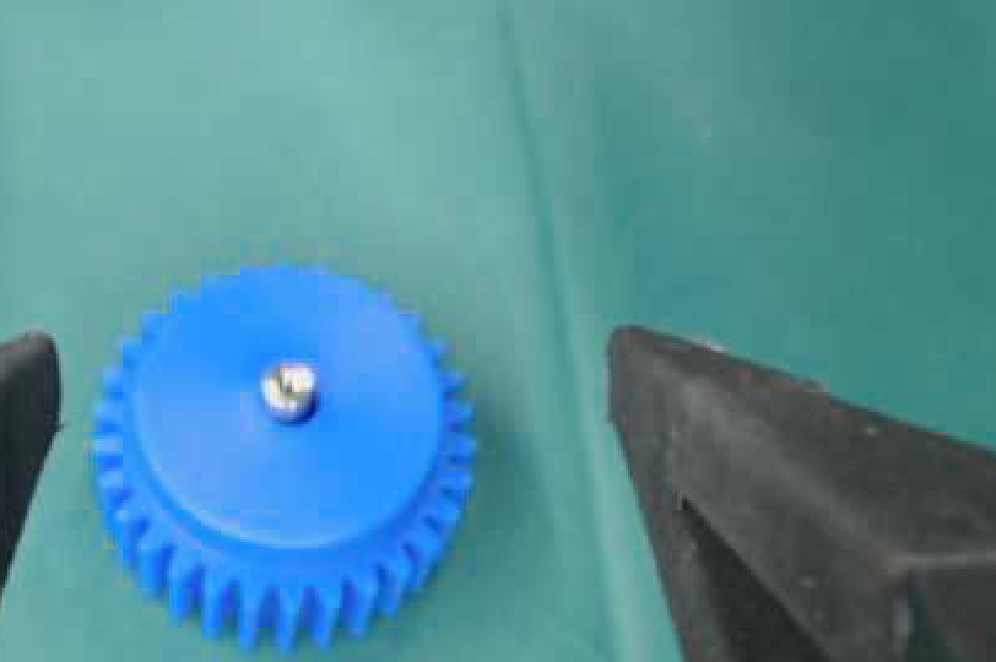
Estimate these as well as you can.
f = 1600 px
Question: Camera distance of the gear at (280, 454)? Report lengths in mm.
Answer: 366 millimetres.

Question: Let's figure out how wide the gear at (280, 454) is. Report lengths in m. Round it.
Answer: My estimate is 0.09 metres.

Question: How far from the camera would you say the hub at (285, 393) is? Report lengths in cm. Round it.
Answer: Around 37 centimetres.

